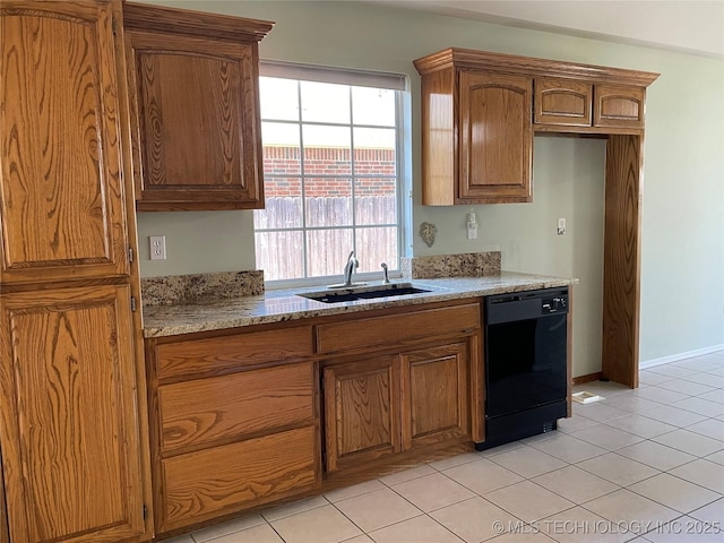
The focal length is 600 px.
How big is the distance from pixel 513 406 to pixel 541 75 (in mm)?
1890

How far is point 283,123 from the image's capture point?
3.25 metres

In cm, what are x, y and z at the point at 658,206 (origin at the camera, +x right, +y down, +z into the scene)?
(228, -50, 459)

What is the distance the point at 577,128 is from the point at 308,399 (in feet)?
7.70

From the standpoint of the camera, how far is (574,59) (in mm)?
4074

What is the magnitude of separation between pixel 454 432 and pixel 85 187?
6.87 ft

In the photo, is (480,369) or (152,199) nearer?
(152,199)

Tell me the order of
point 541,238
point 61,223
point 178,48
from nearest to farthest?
point 61,223, point 178,48, point 541,238

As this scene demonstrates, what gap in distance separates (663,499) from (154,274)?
8.30 ft

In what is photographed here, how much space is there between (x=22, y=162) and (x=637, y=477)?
9.61ft

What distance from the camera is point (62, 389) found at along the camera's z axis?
6.95ft

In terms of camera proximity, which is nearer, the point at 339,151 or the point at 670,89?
the point at 339,151

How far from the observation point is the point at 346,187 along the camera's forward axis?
3508mm

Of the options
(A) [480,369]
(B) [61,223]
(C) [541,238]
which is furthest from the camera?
(C) [541,238]

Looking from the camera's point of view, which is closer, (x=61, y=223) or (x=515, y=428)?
(x=61, y=223)

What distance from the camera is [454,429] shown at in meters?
3.09

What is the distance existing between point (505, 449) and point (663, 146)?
278cm

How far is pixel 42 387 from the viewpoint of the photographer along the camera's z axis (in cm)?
208

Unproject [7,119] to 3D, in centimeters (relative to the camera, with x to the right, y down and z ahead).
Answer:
(-116, -50, 196)

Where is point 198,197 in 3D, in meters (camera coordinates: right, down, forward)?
(-0.72, -0.33, 2.63)

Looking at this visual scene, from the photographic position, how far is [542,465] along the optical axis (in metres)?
3.03

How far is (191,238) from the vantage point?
2920mm

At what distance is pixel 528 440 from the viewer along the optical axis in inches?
132
